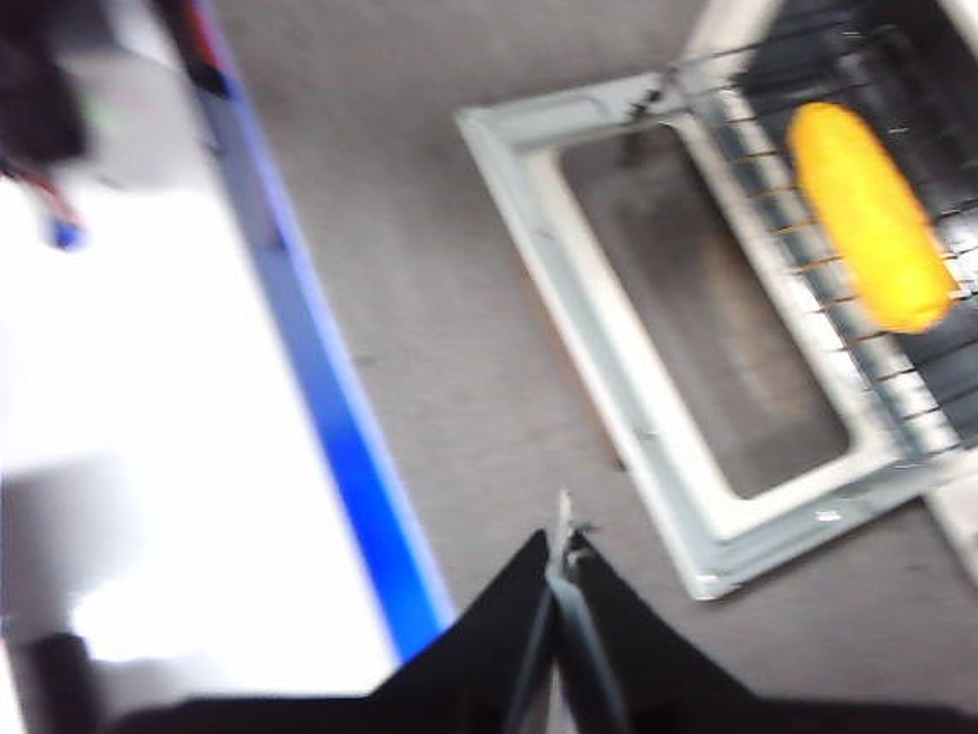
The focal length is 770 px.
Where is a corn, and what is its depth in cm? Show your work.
Pixel: (867, 215)
Opposite edges: (810, 103), (930, 329)
Size in the image = √((930 - 810)² + (329 - 103)²) = 256 px
Real size ≈ 13.8 cm
Depth = focal length · real size / size in the image = 770 · 13.8 / 256 = 41.5 cm
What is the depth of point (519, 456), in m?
0.415
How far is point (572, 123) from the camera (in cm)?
48.7
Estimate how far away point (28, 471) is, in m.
0.359
